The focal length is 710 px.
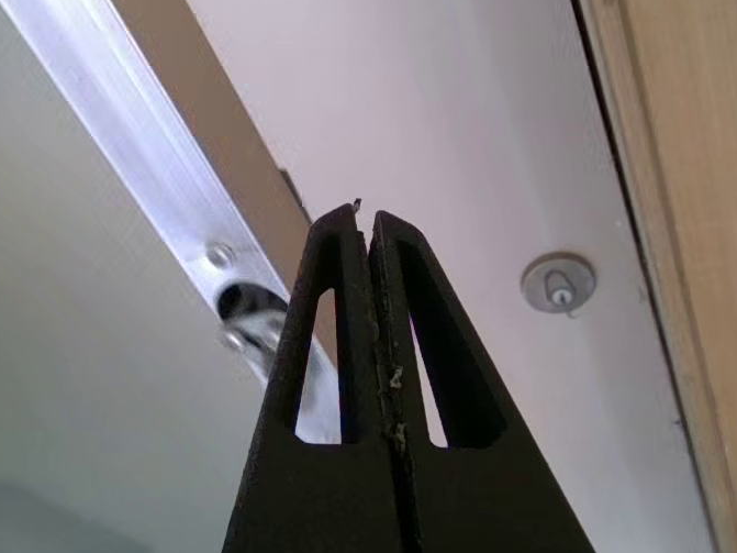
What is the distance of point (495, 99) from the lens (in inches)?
17.98

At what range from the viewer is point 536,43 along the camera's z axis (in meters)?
0.43

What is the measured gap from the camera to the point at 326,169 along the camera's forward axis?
500 millimetres

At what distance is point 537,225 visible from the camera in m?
0.51

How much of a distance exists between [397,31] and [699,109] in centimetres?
20.8

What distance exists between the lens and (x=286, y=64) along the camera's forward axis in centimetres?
45.4

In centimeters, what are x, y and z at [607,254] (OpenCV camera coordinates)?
(17.1, -1.6, 52.6)

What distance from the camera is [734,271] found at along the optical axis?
32.3 centimetres

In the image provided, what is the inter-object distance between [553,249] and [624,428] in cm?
20.6

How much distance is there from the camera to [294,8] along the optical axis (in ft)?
1.41

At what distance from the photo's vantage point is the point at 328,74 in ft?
1.50

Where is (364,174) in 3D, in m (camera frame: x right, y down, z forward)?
(-0.004, -0.072, 0.497)

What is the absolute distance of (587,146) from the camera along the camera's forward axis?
1.556ft

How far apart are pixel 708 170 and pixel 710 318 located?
0.08m

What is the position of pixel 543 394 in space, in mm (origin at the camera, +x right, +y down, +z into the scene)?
(146, 99, 619)
